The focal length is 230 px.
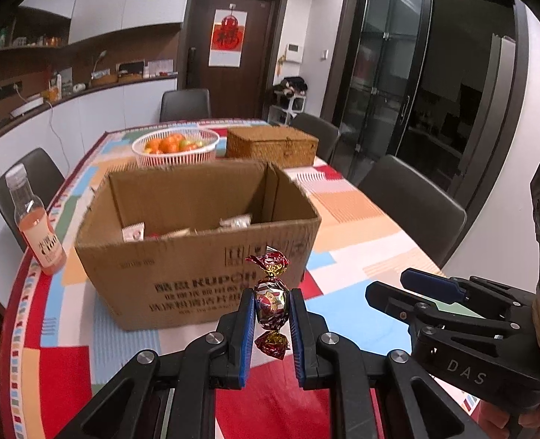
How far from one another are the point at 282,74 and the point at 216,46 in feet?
2.511

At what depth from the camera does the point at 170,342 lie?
0.763ft

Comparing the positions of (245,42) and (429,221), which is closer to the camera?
(429,221)

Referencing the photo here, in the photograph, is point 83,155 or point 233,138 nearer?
point 233,138

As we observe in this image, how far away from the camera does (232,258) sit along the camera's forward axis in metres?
0.203

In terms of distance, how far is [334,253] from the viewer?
40.7cm

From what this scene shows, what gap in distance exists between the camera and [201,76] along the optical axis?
6.451 feet

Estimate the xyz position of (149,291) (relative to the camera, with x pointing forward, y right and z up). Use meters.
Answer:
(0.193, -0.118, -0.068)

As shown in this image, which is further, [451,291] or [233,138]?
[233,138]

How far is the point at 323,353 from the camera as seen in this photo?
0.072 metres

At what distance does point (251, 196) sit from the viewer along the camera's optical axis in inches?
13.45

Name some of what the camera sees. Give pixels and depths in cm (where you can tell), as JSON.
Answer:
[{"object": "open cardboard box", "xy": [200, 274], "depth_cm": 20.2}, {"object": "pink drink bottle", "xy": [36, 222]}, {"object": "red foil-wrapped candy", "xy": [271, 306], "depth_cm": 11.1}, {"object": "wicker box", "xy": [272, 146], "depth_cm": 60.8}]

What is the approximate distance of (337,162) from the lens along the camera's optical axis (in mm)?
2036

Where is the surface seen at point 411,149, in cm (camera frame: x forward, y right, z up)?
(177.0, 130.6, 67.7)

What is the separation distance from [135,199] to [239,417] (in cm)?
30.1

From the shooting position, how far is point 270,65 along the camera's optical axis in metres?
2.005

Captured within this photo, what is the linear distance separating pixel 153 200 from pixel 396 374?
320 mm

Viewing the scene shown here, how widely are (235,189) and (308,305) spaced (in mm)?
197
